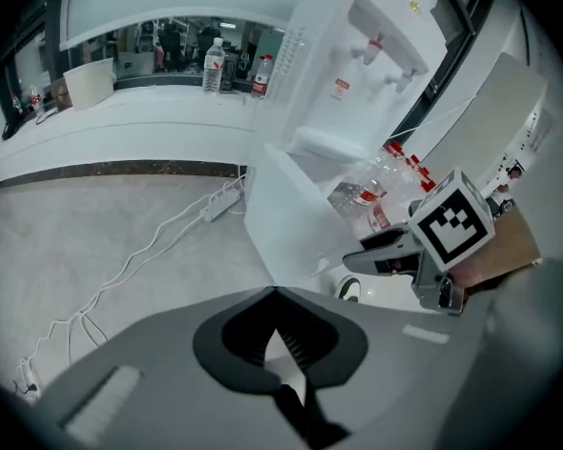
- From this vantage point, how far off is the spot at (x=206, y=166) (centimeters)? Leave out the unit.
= 63
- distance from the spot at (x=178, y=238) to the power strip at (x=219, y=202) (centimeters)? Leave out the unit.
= 23
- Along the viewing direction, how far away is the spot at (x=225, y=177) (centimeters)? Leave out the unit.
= 72
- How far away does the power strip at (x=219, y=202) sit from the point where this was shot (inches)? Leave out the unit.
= 23
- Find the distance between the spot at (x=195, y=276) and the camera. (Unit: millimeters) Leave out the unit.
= 444
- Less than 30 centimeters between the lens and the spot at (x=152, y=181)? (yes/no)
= No.
